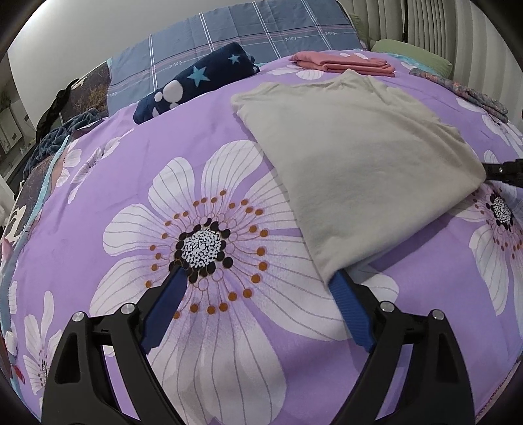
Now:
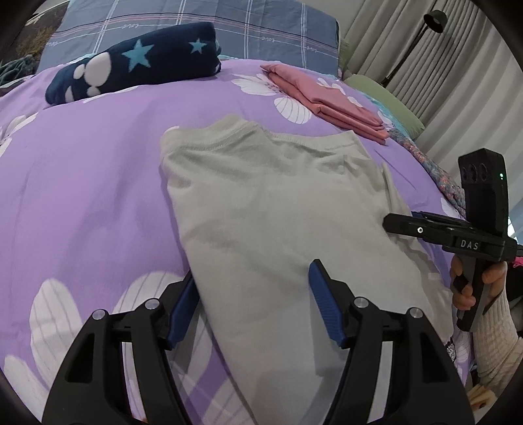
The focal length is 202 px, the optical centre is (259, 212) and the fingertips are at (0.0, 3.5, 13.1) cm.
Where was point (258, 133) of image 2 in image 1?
[281, 85]
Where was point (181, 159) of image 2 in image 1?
[241, 100]
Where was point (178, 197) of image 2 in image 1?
[244, 117]
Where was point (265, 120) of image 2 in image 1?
[287, 81]
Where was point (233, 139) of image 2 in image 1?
[267, 89]
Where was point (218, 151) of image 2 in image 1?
[260, 95]
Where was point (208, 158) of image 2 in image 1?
[255, 98]
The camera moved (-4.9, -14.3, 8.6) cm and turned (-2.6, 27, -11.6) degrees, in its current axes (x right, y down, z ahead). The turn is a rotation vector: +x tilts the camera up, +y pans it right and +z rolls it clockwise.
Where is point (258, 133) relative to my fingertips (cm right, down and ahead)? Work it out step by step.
In image 1: (281, 85)
Lens distortion: too large to triangulate
Depth by eye ≈ 17.5 cm
Right of the camera ≈ -0.1 cm
Down from the camera ≈ -7.3 cm
From the fingertips = (right, down, depth) − fingertips = (-0.1, -7.3, 17.5) − (0.0, 3.5, 13.1) = (-0.1, -10.8, 4.4) cm
Between the fingers? no
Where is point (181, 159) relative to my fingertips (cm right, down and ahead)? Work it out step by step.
In image 1: (241, 100)
Lens distortion: too large to triangulate
Depth by eye ≈ 13.1 cm
Right of the camera ≈ -5.5 cm
Down from the camera ≈ -3.7 cm
From the fingertips = (right, down, depth) − fingertips = (-5.5, -3.7, 13.1) − (0.0, 3.5, 13.1) = (-5.5, -7.2, 0.0) cm
Between the fingers? no
